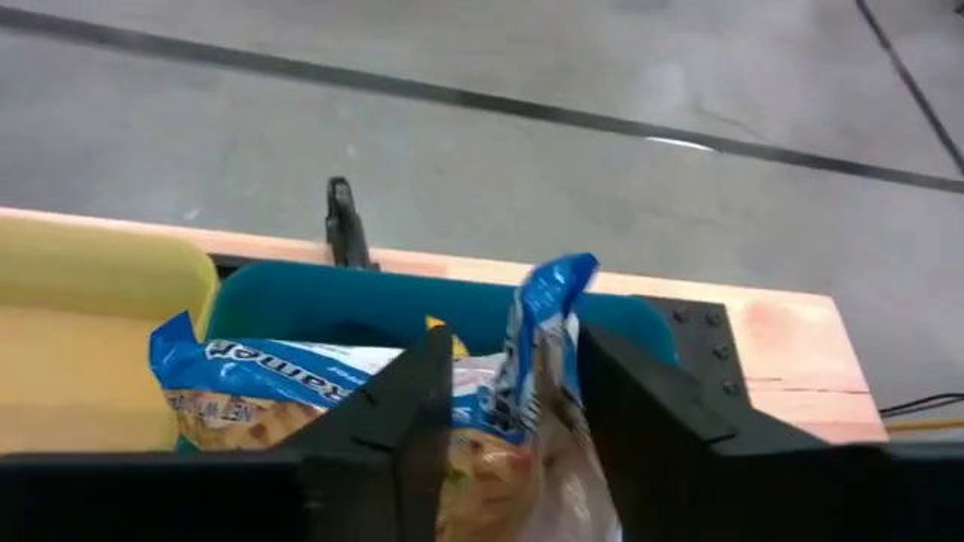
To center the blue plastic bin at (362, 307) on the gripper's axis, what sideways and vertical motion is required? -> 6.0 cm left, then 3.3 cm down
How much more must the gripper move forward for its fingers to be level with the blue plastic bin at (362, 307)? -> 9.2 cm
